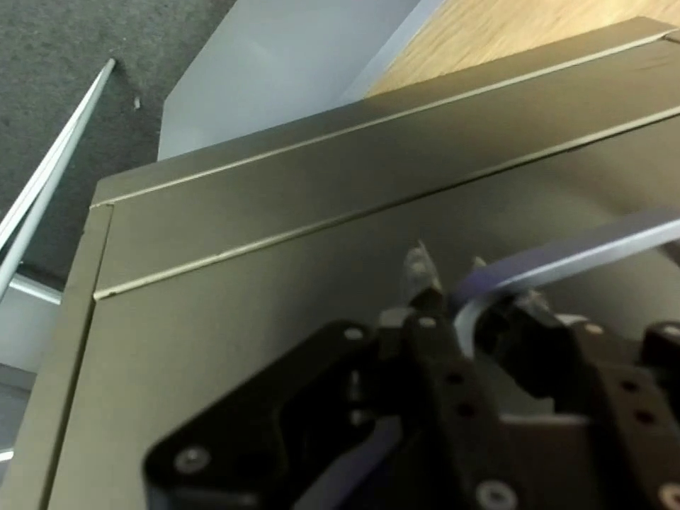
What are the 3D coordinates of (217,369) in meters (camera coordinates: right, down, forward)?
(-0.044, 0.041, 0.187)

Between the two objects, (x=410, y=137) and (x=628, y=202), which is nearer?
(x=628, y=202)

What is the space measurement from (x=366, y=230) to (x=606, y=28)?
9.88 inches

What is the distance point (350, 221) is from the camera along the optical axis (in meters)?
0.24

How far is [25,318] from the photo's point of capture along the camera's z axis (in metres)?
1.36

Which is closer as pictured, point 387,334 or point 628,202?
point 387,334

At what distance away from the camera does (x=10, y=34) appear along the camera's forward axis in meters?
1.06

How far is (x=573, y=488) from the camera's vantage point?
3.16 inches

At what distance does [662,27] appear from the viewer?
0.33 m

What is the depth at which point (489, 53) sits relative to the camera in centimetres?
34.4

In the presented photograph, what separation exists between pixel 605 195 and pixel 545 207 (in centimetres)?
2.5

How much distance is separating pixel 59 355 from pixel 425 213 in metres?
0.16

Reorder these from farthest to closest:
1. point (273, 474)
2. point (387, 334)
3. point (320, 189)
point (320, 189)
point (387, 334)
point (273, 474)

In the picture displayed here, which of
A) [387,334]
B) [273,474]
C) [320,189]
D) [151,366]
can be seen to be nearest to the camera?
[273,474]

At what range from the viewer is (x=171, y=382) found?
18.6 centimetres

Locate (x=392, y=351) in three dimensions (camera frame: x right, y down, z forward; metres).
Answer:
(0.013, 0.023, 0.124)

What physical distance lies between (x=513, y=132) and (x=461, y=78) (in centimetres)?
8.2

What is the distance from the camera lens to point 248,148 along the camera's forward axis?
12.67 inches

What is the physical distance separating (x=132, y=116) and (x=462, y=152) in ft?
3.61

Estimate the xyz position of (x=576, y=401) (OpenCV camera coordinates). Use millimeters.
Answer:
(45, 28, 98)

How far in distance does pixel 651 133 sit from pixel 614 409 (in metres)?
0.20

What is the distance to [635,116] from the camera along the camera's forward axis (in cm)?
25.6

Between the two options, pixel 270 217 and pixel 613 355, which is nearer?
pixel 613 355
